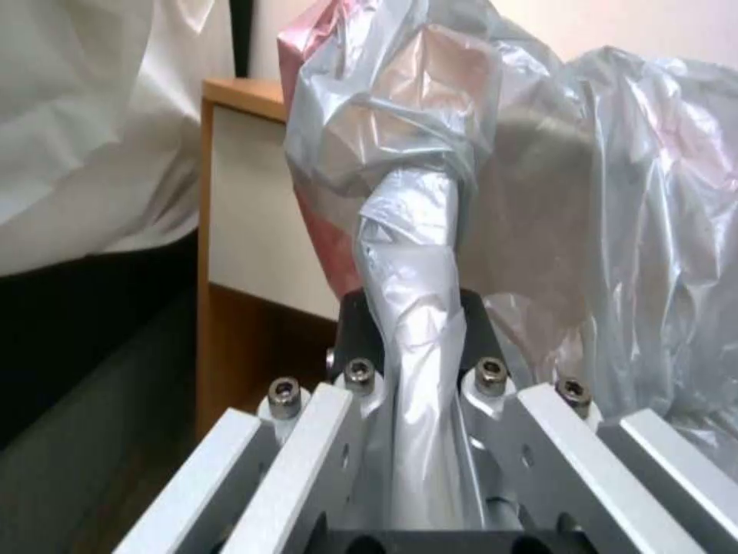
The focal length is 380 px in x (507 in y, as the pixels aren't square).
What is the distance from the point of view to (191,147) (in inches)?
17.92

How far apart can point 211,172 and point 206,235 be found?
0.170ft

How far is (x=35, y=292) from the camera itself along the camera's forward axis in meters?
0.30

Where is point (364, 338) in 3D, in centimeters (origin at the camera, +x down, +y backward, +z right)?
(1.4, -11.4, -0.2)

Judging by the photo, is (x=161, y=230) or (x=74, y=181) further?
(x=161, y=230)

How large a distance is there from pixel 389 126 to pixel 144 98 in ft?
1.13

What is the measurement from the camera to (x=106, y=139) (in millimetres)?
243

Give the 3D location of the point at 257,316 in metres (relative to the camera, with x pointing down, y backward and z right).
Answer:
(0.047, -0.597, -0.177)

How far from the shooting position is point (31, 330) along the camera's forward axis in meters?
0.31

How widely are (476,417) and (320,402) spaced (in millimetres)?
40

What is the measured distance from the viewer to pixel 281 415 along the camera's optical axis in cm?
9.4

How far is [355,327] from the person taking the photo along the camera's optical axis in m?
0.12

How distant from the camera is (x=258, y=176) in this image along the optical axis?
372 mm

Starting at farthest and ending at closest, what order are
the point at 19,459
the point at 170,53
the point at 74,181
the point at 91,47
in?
the point at 170,53 > the point at 19,459 > the point at 74,181 > the point at 91,47

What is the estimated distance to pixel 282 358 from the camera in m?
0.71

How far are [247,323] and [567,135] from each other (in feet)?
1.63

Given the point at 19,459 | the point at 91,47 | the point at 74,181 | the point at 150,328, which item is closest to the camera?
the point at 91,47

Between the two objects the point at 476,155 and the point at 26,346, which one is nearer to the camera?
the point at 476,155

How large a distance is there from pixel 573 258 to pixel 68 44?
282 mm

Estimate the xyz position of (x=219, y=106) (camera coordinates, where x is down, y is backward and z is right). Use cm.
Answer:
(-12.2, -35.7, -14.3)

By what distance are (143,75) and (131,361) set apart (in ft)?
0.91

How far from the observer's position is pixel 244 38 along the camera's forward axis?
0.63 meters

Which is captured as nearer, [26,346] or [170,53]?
[26,346]
